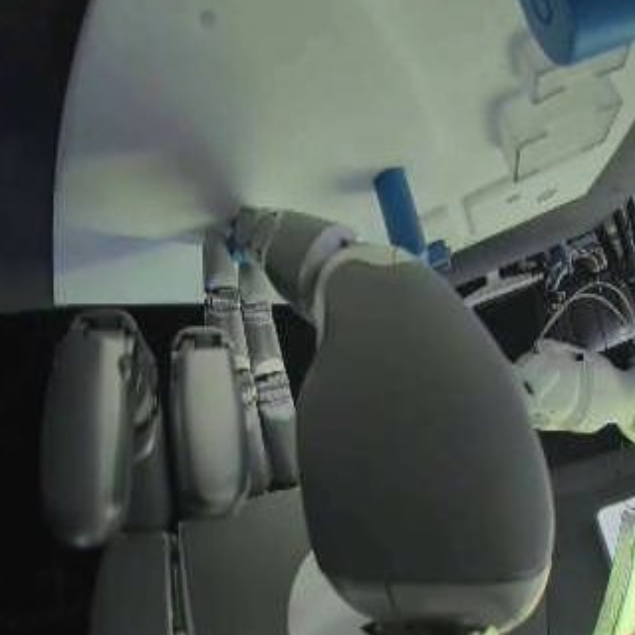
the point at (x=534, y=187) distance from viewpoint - 6.7 in
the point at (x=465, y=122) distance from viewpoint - 4.2 in
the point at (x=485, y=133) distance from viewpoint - 4.6 in
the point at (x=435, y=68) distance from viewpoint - 3.1 in
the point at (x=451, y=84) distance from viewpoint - 3.4 in
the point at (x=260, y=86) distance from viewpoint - 2.8 in
